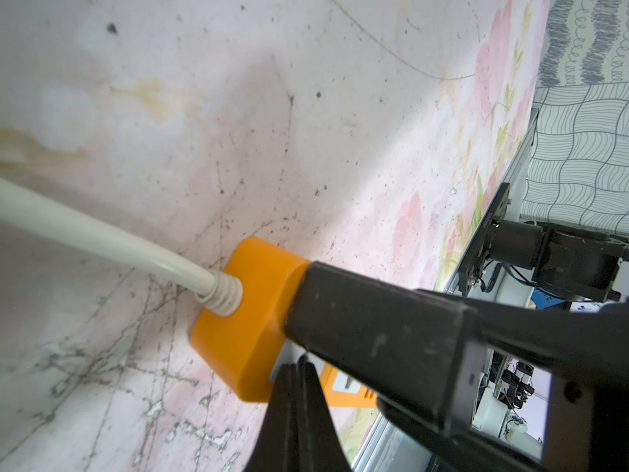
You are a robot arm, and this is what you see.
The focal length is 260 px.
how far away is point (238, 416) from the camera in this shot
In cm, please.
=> 13.2 cm.
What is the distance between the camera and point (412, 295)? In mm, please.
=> 88 mm.
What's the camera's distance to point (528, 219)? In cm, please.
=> 73.5 cm.
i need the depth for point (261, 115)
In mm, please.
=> 98 mm.
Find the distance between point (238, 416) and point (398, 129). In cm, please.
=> 18.3 cm.
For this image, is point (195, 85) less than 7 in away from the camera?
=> Yep.
